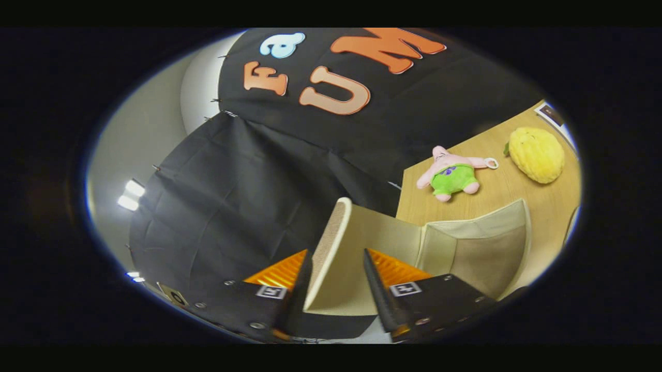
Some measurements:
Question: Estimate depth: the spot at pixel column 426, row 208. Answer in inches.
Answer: 13.5 inches

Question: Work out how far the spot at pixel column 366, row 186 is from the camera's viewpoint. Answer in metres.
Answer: 0.744 metres

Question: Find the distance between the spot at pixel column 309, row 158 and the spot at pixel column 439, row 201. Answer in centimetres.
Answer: 60.8 centimetres

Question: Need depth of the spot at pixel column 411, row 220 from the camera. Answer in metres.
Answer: 0.371 metres

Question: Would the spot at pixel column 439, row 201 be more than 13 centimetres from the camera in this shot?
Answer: yes

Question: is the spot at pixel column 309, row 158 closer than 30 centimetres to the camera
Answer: no

